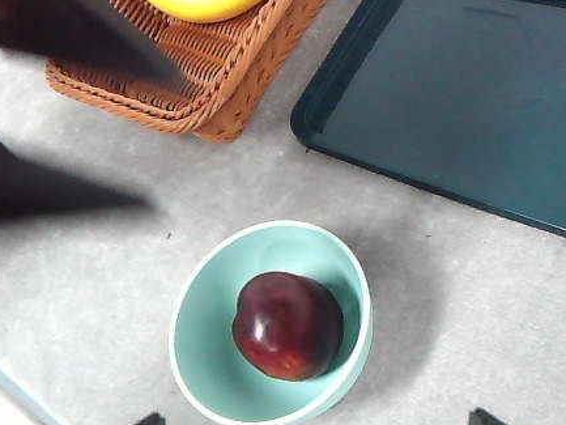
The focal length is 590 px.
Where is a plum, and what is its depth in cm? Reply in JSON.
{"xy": [286, 324], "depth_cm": 31.4}
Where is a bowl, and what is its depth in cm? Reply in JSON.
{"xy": [203, 349], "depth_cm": 35.2}
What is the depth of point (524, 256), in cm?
33.8
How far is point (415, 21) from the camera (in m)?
0.433
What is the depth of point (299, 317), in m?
0.318
